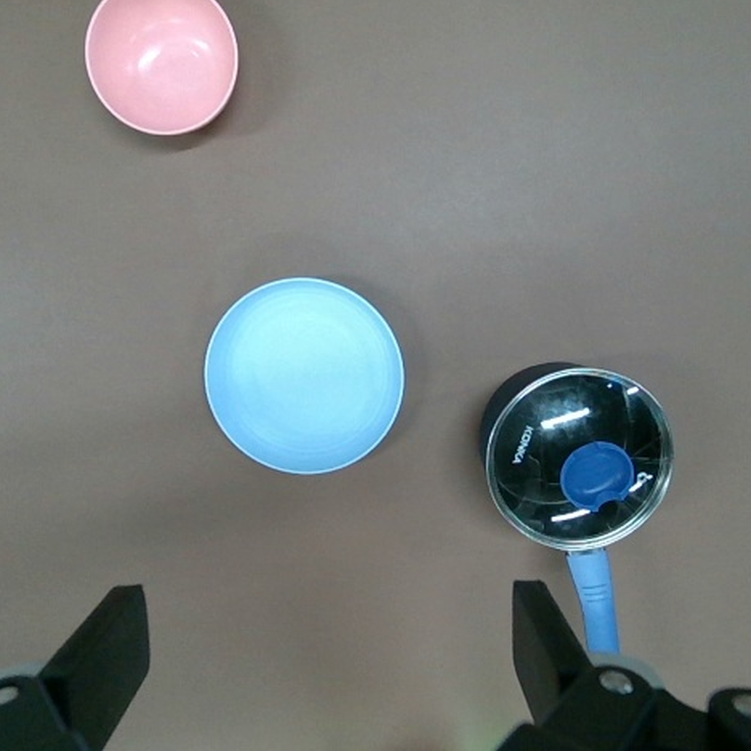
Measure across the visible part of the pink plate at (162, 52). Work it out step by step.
True size ≈ 13.6 cm
Opposite edges: (85, 57), (236, 57)
Size in pixels = 236 − 85 = 151 px
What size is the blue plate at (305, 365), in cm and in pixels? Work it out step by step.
True size ≈ 19.8 cm
Opposite edges: (206, 375), (403, 375)
Size in pixels = 403 − 206 = 197 px
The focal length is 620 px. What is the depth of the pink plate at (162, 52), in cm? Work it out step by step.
Depth = focal length × true size ÷ size in pixels = 620 × 13.6 ÷ 151 = 55.8 cm
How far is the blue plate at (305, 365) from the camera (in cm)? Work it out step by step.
Depth = focal length × true size ÷ size in pixels = 620 × 19.8 ÷ 197 = 62.3 cm
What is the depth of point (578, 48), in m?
0.590
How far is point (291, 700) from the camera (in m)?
0.696
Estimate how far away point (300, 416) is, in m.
0.646
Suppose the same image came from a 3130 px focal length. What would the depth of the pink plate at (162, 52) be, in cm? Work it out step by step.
Depth = focal length × true size ÷ size in pixels = 3130 × 13.6 ÷ 151 = 281.9 cm
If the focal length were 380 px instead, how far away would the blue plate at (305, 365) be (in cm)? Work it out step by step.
Depth = focal length × true size ÷ size in pixels = 380 × 19.8 ÷ 197 = 38.2 cm
